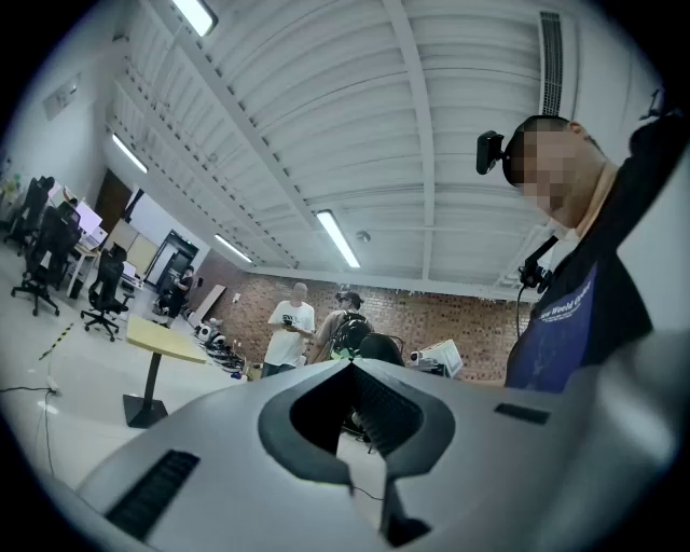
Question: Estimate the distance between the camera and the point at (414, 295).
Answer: 276cm

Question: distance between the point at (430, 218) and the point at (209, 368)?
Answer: 429cm

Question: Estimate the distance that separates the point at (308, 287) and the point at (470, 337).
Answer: 332cm

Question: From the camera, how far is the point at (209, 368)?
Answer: 226cm

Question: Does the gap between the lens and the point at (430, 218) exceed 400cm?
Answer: no

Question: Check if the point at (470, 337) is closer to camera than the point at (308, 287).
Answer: yes

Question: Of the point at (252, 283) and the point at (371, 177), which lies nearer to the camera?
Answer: the point at (371, 177)

